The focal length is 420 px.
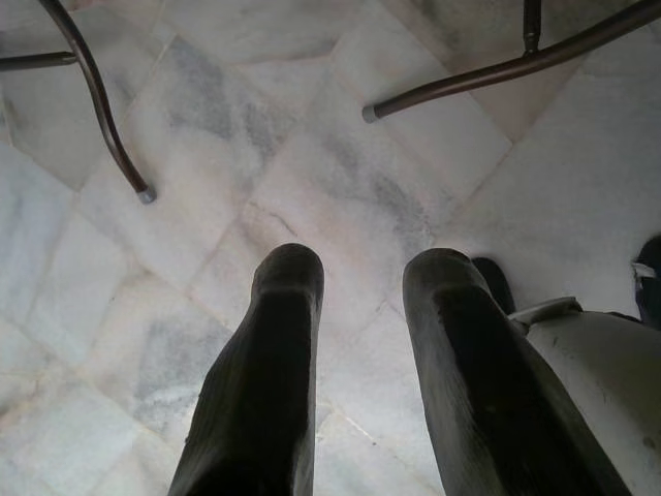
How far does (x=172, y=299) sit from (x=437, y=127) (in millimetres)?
493

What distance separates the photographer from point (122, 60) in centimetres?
68.4

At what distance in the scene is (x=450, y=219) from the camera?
1.982 ft

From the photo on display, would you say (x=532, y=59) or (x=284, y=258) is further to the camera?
(x=532, y=59)

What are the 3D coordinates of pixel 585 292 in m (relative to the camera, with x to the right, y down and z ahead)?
(0.348, 0.062, 0.576)

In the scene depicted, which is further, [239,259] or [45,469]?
[45,469]

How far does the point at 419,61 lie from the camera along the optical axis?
0.600m

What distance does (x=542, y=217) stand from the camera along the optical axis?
0.581 metres

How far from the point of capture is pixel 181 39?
663 millimetres

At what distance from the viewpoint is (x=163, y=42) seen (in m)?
0.669

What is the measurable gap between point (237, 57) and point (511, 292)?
541 mm

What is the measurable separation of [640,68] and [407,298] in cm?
64.6

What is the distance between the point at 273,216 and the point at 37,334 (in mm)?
488

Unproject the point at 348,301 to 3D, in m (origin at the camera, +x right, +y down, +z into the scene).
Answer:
(0.024, 0.081, 0.637)

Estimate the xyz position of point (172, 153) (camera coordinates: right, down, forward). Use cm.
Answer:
(-25.7, -15.2, 67.6)

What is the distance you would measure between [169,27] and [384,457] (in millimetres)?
751

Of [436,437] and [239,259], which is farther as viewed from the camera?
[239,259]

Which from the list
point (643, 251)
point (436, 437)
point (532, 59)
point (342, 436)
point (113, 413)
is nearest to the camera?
point (436, 437)

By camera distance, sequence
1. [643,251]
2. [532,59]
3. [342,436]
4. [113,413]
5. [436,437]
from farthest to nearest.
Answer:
1. [113,413]
2. [342,436]
3. [643,251]
4. [532,59]
5. [436,437]

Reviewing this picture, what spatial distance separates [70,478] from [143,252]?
0.437m

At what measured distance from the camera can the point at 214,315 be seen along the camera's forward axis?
0.677 m

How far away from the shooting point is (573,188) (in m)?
0.572

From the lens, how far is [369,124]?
619mm
